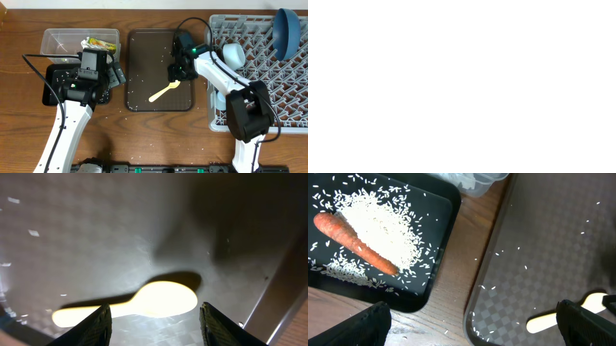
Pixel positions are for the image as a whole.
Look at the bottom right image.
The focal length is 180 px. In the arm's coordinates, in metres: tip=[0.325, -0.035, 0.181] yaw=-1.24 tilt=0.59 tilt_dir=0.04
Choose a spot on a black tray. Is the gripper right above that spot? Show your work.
Black tray: at (443, 208)
Going straight down, the gripper lands at: (447, 281)
Error right in the image ≈ -0.011 m
Error up in the image ≈ 0.115 m
Image right, in the arm's axes = (cos(yaw), sin(yaw)) = (cos(-1.24), sin(-1.24)) = (0.325, -0.946)
Image up, in the arm's axes = (-sin(yaw), cos(yaw)) = (0.946, 0.325)
Move = error right × image right + error up × image up = -0.011 × (0.325, -0.946) + 0.115 × (0.946, 0.325) = (0.105, 0.048) m
Goal = tip + move = (0.325, -0.035) + (0.105, 0.048) = (0.430, 0.013) m
Distance to move = √(0.105² + 0.048²) = 0.115 m
Lined up (within 0.02 m)? 0.115 ≥ 0.02, so no
